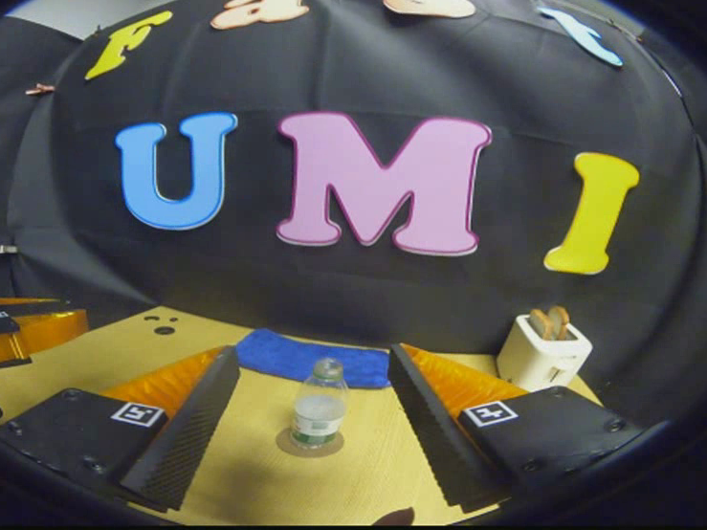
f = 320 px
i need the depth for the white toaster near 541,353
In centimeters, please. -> About 53.6 centimeters.
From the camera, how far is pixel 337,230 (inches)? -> Maybe 26.2 inches.
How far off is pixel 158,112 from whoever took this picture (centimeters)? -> Depth: 61.0 centimeters.
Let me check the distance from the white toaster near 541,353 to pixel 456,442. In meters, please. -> About 0.604 meters apart.
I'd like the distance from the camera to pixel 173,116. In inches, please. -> Its depth is about 24.3 inches.
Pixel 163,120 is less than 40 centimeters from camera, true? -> no
